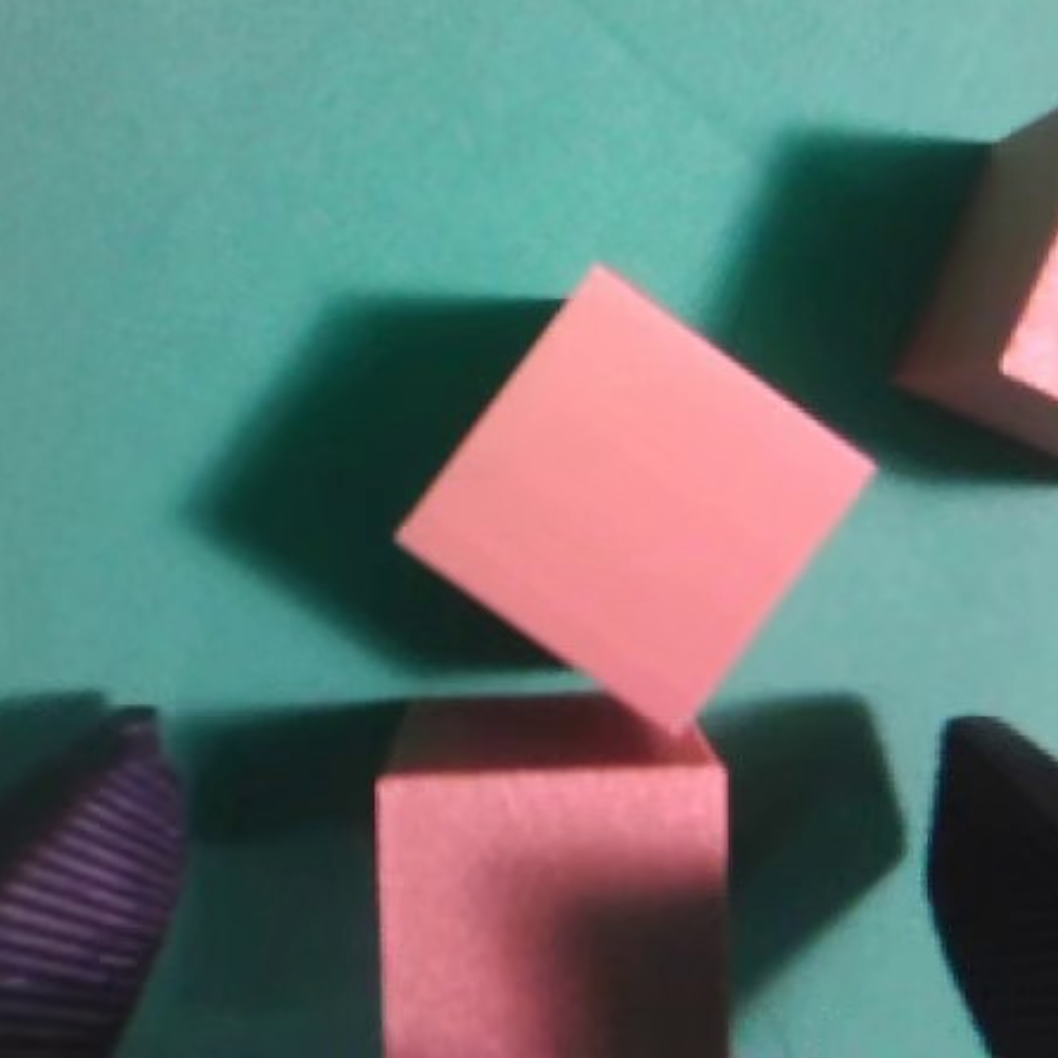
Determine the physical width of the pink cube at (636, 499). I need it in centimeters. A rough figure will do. 3
